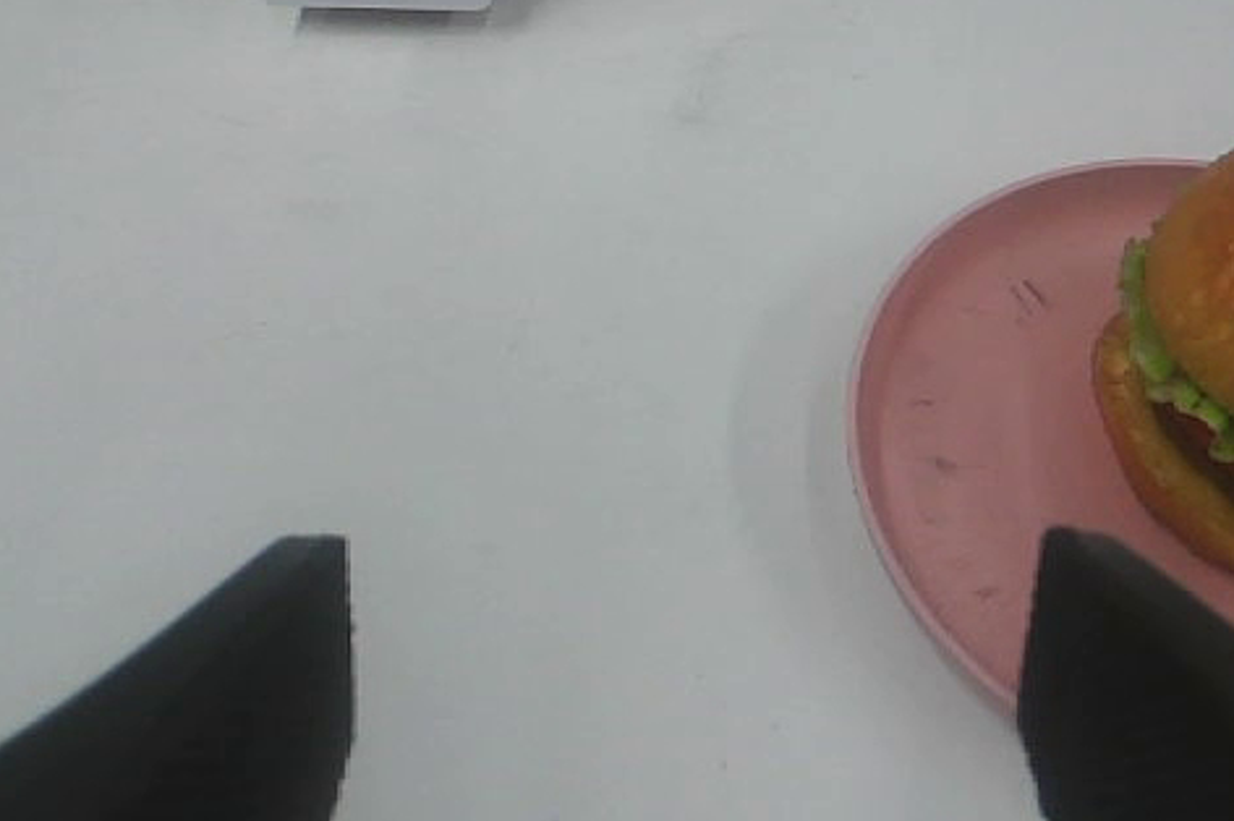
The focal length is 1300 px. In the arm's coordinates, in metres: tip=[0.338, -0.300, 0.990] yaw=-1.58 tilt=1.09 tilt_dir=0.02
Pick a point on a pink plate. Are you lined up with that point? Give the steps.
Pink plate: pixel (1000, 419)
Where the gripper would land if lowered straight down: below the picture
Gap right in the picture ~ 0.088 m
Gap up in the picture ~ 0.170 m
Picture right, in the arm's axes = (cos(yaw), sin(yaw)) = (cos(-1.58), sin(-1.58)) = (-0.009, -1.000)
Picture up, in the arm's axes = (-sin(yaw), cos(yaw)) = (1.000, -0.009)
Move = gap right * picture right + gap up * picture up = 0.088 * (-0.009, -1.000) + 0.170 * (1.000, -0.009) = (0.169, -0.090) m
New position = tip + move = (0.338, -0.300) + (0.169, -0.090) = (0.507, -0.390) m
Length of the move = sqrt(0.169**2 + (-0.090)**2) = 0.191 m
Lined up (within 0.02 m)? 0.191 >= 0.02, so no
